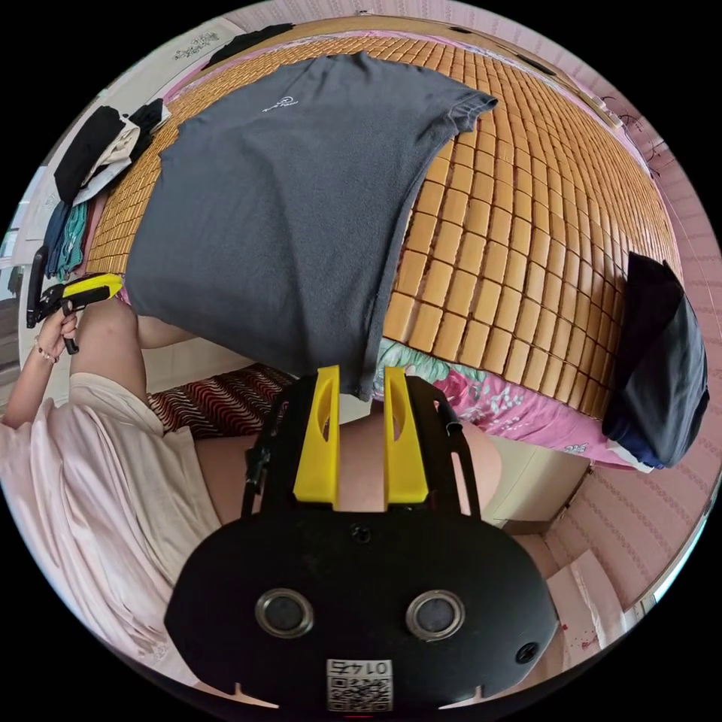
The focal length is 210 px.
Q: Say the depth of the point at (262, 307). Use cm.
A: Roughly 18.1 cm
Q: Tell me how far into the scene the point at (474, 523) sits, measured from the camera. Use cm.
A: Roughly 4.4 cm
Q: Give me the range from the camera to the point at (275, 306). Use cm.
A: Roughly 17.8 cm
